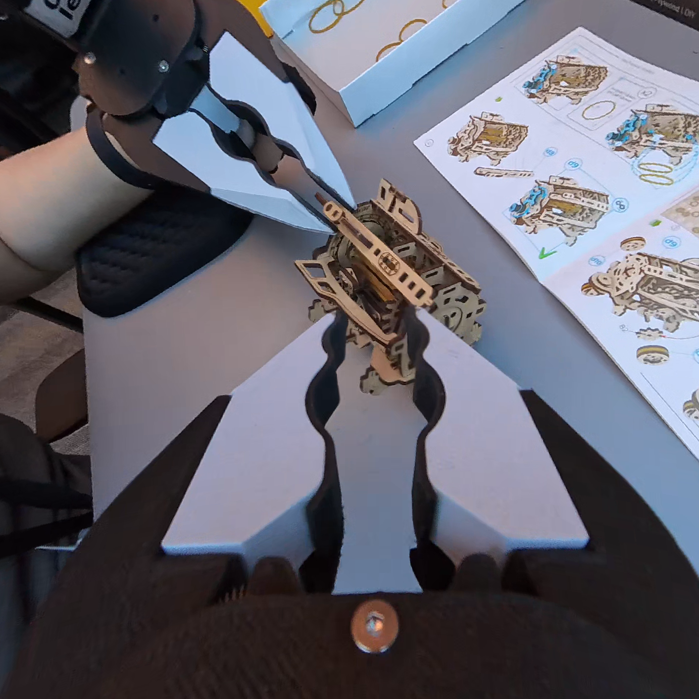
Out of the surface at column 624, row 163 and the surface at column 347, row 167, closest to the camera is the surface at column 624, row 163.
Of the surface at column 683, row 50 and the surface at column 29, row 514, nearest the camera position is the surface at column 683, row 50.
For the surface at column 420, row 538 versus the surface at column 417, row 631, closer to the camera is the surface at column 417, row 631.
